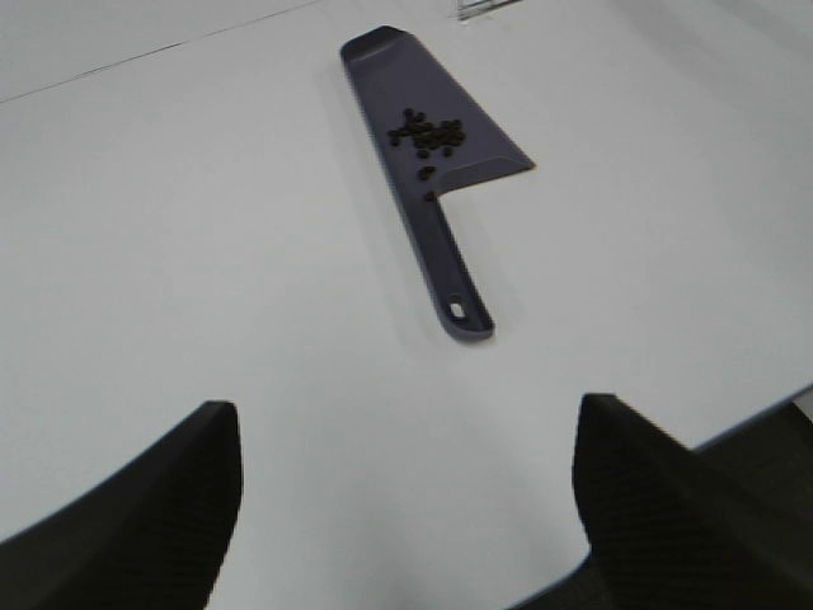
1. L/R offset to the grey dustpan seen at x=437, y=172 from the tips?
Right by 3.2cm.
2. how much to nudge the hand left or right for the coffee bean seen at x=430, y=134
Right by 2.7cm.
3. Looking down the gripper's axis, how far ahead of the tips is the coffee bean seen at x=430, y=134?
41.5cm.
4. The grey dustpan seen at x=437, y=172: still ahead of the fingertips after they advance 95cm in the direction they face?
No.
